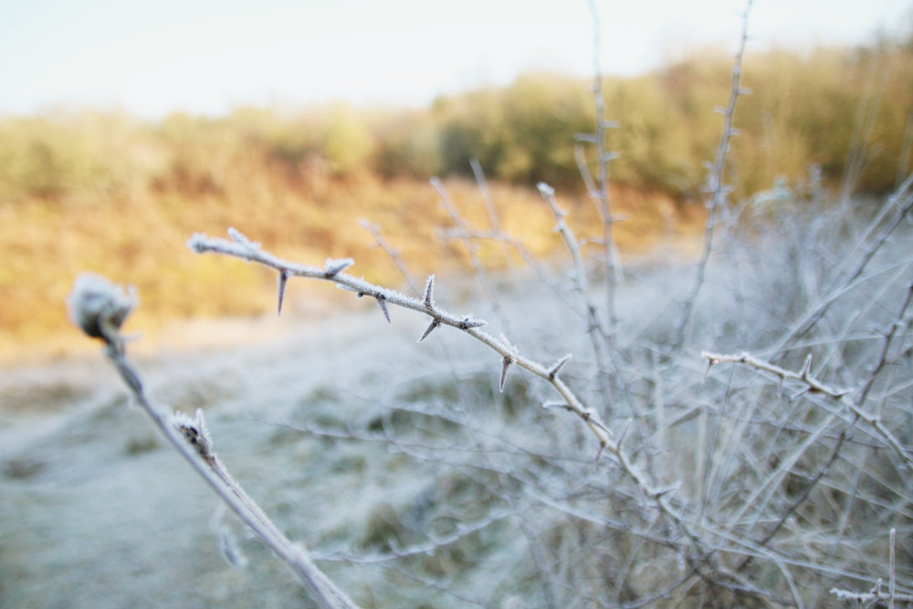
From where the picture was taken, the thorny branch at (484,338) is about 19 cm away.
